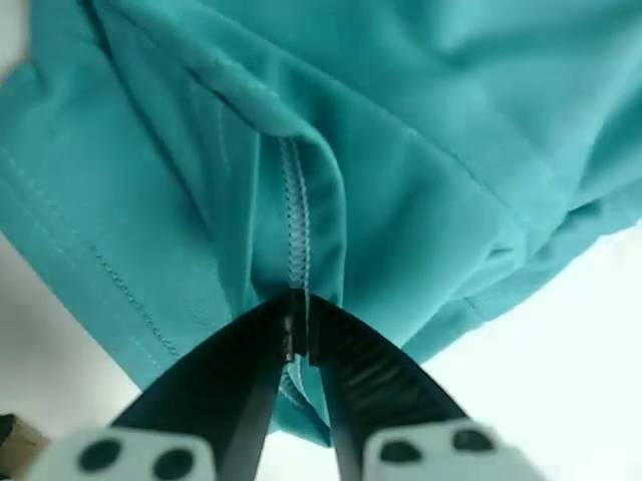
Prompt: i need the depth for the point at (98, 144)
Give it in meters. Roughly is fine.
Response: 0.11 m

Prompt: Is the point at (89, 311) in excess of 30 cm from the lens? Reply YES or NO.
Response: NO

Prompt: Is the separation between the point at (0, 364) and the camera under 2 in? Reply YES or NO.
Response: NO

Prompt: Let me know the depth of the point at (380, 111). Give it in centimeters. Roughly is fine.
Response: 11 cm

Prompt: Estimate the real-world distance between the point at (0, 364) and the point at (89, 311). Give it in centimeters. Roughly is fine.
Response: 3 cm

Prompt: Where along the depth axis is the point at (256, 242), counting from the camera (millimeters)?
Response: 123 mm

